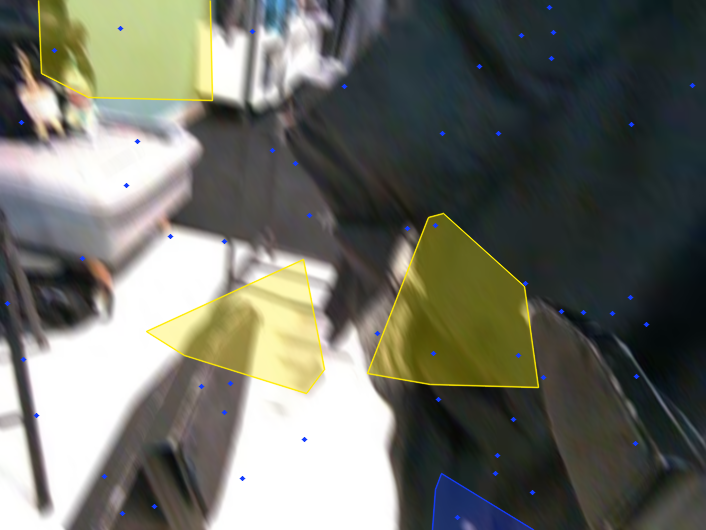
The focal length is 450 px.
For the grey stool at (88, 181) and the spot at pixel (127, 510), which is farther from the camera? The grey stool at (88, 181) is further away.
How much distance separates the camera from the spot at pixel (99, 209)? Somewhere near 39.1 inches.
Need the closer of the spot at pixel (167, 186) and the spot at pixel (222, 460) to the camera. The spot at pixel (222, 460) is in front.
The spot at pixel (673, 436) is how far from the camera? Roughly 2.7 inches.
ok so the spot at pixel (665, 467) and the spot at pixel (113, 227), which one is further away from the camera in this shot It would be the spot at pixel (113, 227).
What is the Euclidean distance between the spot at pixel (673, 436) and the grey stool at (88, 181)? Roughly 45.3 inches in a straight line.
